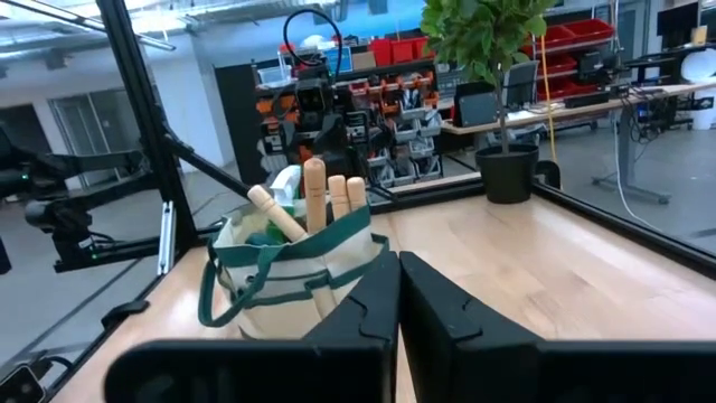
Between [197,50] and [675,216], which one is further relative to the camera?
[197,50]

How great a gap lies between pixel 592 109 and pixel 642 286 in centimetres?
245.5

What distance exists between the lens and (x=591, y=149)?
4.40 m

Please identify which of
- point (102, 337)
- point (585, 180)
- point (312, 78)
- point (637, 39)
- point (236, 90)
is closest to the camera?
point (102, 337)

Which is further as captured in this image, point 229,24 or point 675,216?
point 229,24

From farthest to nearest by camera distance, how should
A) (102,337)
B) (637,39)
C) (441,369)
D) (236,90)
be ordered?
(637,39)
(236,90)
(102,337)
(441,369)

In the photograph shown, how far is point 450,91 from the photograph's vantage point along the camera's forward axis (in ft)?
8.28

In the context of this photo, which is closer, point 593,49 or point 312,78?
point 312,78

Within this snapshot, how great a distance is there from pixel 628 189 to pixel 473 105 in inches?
63.30

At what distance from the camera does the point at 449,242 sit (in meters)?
0.59

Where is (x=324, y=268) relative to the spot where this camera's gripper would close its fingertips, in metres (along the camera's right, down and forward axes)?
(-0.042, 0.036, 0.211)

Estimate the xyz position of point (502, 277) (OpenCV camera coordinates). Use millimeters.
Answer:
(183, 91, 462)

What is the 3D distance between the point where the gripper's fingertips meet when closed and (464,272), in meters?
0.41

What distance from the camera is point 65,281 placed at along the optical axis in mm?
3126

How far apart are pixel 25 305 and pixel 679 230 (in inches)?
183.90

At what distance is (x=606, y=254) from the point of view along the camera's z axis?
46.7 cm

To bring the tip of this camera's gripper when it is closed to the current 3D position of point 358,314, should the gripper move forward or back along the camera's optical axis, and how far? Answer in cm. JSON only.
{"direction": "back", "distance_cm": 4.2}

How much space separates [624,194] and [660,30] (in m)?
3.05

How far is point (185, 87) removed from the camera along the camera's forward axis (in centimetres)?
513.8

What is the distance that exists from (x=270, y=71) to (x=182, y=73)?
2.75m

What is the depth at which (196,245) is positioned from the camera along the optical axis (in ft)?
2.54

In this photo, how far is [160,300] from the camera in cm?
56.5

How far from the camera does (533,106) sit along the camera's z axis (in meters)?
2.65

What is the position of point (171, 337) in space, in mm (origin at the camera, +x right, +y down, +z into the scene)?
(-241, 168, 460)

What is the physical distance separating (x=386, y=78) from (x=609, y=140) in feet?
12.37

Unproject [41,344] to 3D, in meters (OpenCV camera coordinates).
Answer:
(-1.969, 0.854, 2.216)

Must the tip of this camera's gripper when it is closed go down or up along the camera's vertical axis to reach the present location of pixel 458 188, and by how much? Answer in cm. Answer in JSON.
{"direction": "up", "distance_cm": 5.7}
